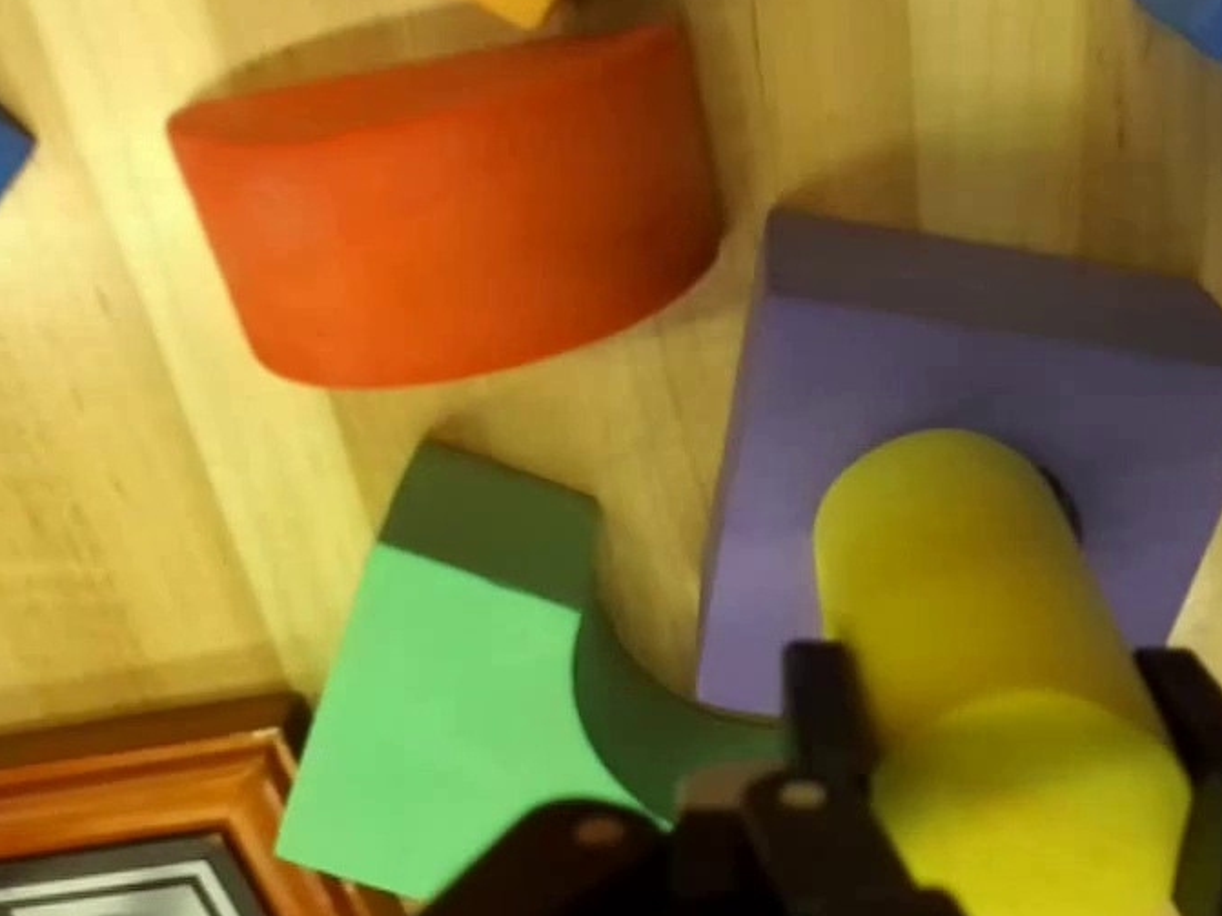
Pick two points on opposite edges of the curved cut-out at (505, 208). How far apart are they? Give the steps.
Physical size ≈ 7.4 cm
Endpoints: (219, 260), (710, 171)
Size in pixels = sqrt((710 - 219)^2 + (260 - 171)^2) = 499 px
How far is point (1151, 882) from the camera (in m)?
0.147
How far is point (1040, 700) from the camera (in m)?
0.140
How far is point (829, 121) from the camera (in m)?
0.212
